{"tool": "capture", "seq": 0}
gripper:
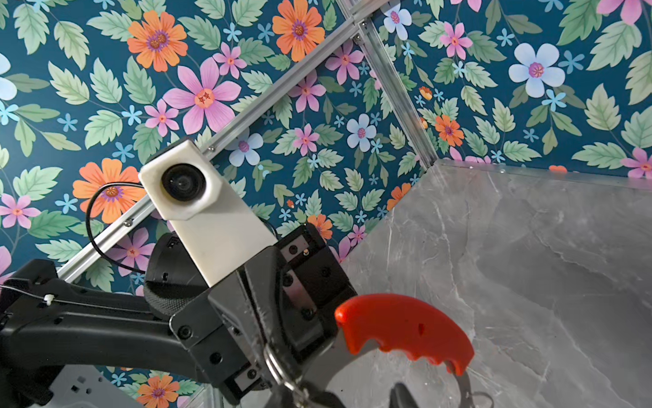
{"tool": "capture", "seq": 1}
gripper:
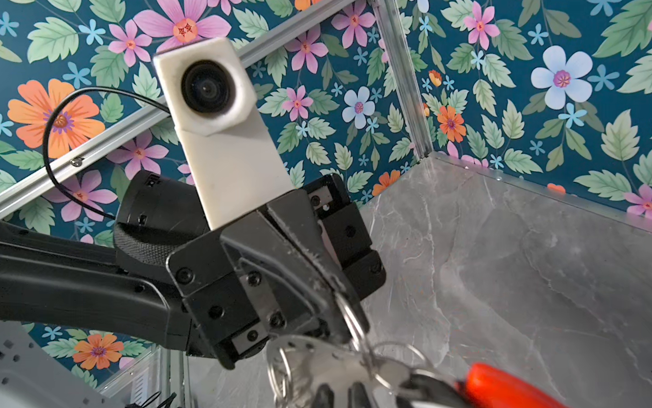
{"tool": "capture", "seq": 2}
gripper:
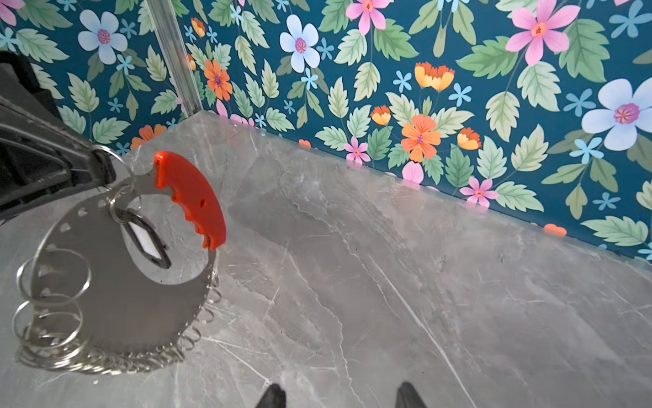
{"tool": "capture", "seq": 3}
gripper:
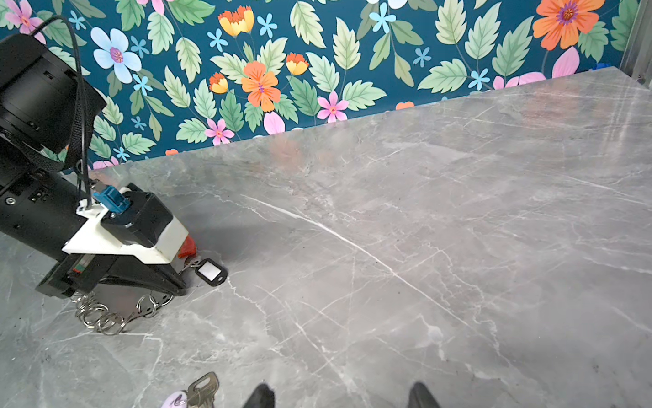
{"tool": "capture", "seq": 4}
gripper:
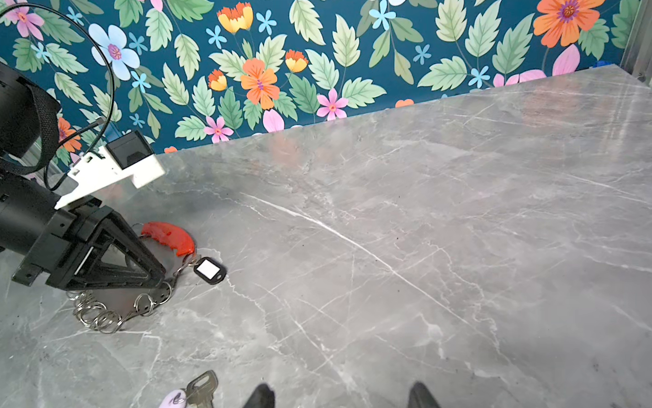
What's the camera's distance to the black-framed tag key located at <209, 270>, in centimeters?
34.6 cm
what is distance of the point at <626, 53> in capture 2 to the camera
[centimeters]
35.3 cm
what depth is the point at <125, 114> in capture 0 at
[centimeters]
62.1 cm
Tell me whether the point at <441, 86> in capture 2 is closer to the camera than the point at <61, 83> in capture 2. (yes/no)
Yes
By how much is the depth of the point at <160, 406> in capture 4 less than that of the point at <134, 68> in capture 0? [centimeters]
37.2 cm
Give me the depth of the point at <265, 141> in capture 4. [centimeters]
56.9 cm
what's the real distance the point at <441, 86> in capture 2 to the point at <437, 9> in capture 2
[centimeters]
9.7 cm
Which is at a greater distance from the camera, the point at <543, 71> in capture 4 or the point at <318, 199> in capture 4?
The point at <543, 71> in capture 4
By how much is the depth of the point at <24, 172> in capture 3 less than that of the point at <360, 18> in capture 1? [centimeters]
43.4 cm
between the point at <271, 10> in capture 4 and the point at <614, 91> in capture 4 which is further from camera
The point at <271, 10> in capture 4
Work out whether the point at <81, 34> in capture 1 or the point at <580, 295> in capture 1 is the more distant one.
The point at <81, 34> in capture 1
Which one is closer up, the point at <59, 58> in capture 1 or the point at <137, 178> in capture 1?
The point at <137, 178> in capture 1
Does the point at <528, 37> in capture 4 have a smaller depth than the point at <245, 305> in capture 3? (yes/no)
No
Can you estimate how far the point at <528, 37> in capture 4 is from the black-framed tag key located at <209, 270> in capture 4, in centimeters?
54.9 cm
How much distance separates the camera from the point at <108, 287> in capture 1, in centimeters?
22.8 cm
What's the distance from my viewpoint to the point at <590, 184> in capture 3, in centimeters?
29.5 cm
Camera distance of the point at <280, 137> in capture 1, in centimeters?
69.7 cm
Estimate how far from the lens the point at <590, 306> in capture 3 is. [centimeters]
21.1 cm
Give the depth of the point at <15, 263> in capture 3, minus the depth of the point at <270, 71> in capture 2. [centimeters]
-15.8 cm
